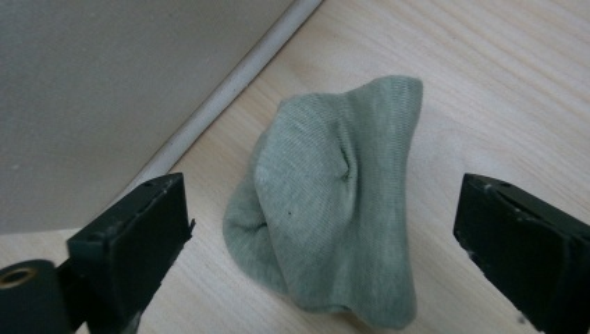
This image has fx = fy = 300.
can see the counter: yes
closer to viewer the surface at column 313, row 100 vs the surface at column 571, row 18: the surface at column 313, row 100
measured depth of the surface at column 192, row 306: 13 centimeters
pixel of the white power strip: can't see any white power strip
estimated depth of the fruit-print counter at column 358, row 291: no fruit-print counter in this image
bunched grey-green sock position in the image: column 334, row 202
